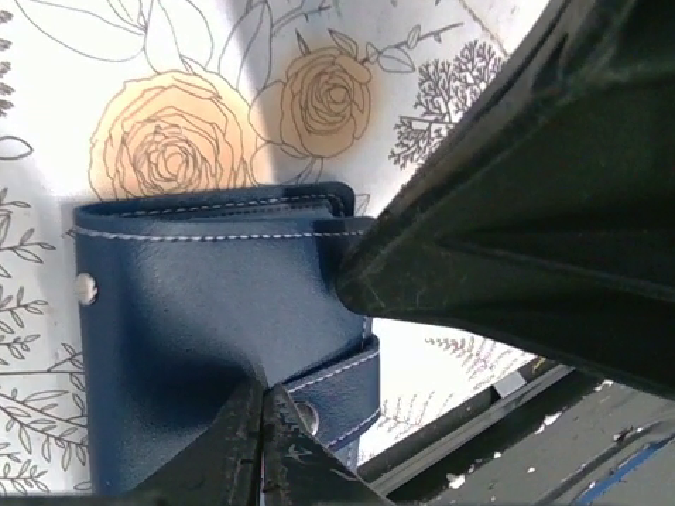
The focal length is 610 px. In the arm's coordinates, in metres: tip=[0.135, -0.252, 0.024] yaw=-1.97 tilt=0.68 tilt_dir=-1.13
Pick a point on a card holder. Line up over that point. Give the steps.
Card holder: pixel (209, 306)
Going straight down, the gripper lands at: (229, 369)
Error right in the image: about -0.010 m
Error up in the image: about 0.025 m
Image right, in the arm's axes = (cos(yaw), sin(yaw)) = (cos(-1.97), sin(-1.97)) = (-0.389, -0.921)
Image up, in the arm's axes = (-sin(yaw), cos(yaw)) = (0.921, -0.389)
Move = error right * image right + error up * image up = -0.010 * (-0.389, -0.921) + 0.025 * (0.921, -0.389) = (0.027, -0.001) m
Goal = tip + move = (0.135, -0.252) + (0.027, -0.001) = (0.162, -0.253) m
Length of the move = sqrt(0.027^2 + (-0.001)^2) = 0.027 m
Lined up to begin with (within 0.02 m)? 0.027 >= 0.02, so no
